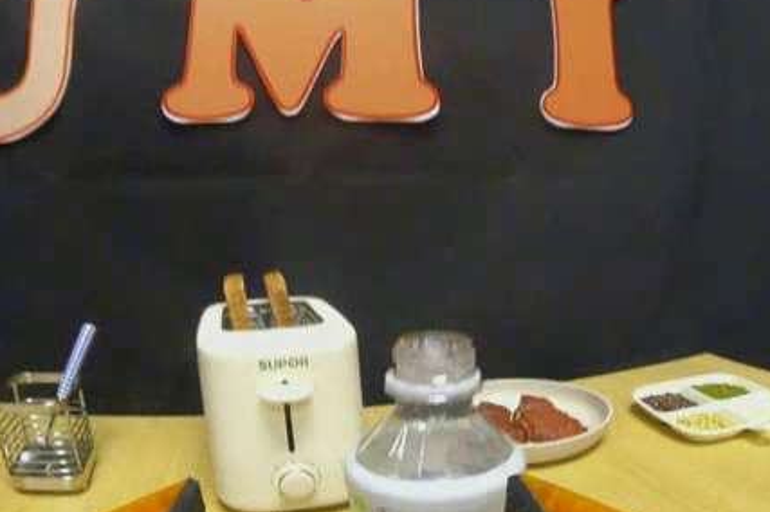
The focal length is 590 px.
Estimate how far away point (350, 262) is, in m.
0.67
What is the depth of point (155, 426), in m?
0.56
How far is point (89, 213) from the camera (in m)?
0.63
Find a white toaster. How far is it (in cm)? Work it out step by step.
Position in the image: (275, 368)
Endpoints: (204, 412), (360, 397)
Size in pixels = √((360 - 204)² + (412 - 397)²) = 157 px
Actual size ≈ 10.7 cm
Depth = focal length · actual size / size in pixels = 590 · 10.7 / 157 = 40.2 cm
